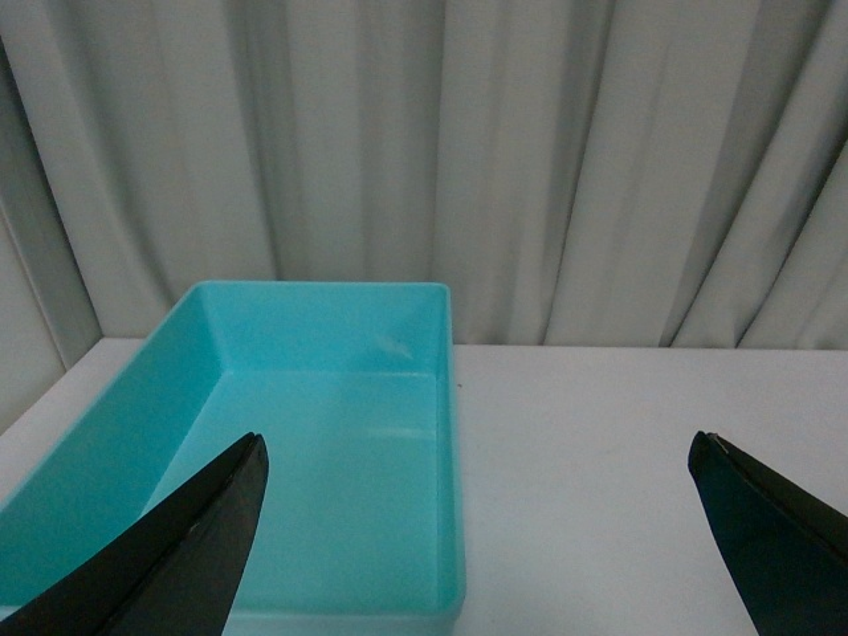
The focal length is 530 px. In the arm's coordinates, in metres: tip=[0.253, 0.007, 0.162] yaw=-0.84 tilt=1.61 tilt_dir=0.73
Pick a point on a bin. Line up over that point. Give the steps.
Bin: at (319, 439)
Where the gripper would land: below the picture
Error right in the picture: about -0.093 m
Error up in the picture: about 0.281 m
Picture right, in the arm's axes = (cos(yaw), sin(yaw)) = (cos(-0.84), sin(-0.84)) = (0.667, -0.745)
Picture up, in the arm's axes = (-sin(yaw), cos(yaw)) = (0.745, 0.667)
Move = error right * picture right + error up * picture up = -0.093 * (0.667, -0.745) + 0.281 * (0.745, 0.667) = (0.147, 0.257) m
Goal = tip + move = (0.253, 0.007) + (0.147, 0.257) = (0.400, 0.264) m
Length of the move = sqrt(0.147^2 + 0.257^2) = 0.296 m
Lined up before moving (within 0.02 m)? 0.296 >= 0.02, so no
